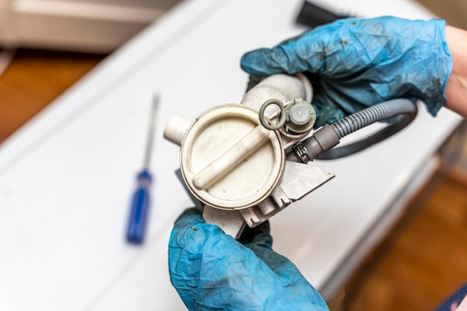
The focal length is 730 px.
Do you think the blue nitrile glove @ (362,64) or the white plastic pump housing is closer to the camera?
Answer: white plastic pump housing
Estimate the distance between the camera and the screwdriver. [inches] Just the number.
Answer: 28.1
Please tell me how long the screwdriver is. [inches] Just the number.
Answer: 5.6
